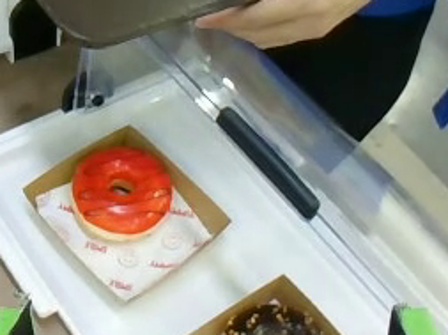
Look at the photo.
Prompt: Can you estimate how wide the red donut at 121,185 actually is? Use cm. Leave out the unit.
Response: 8.7

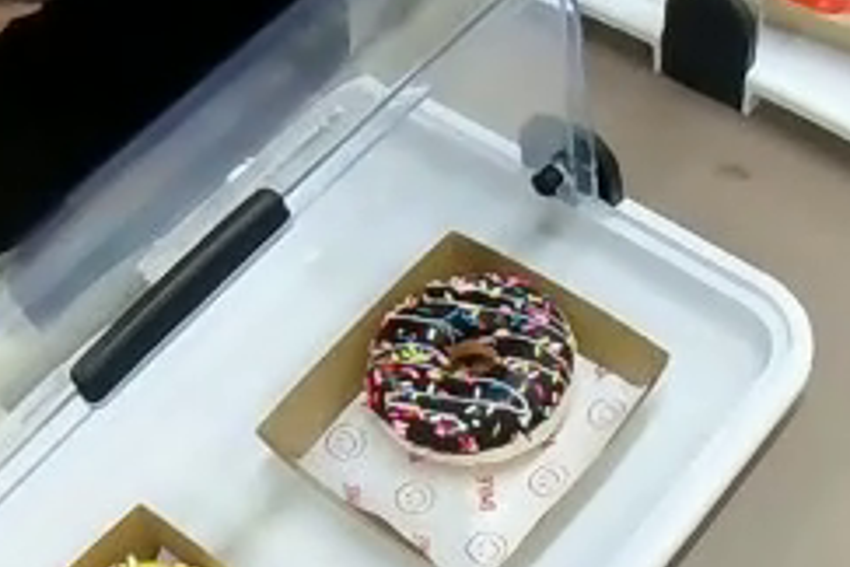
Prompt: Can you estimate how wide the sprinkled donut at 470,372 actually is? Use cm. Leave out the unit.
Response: 9.2

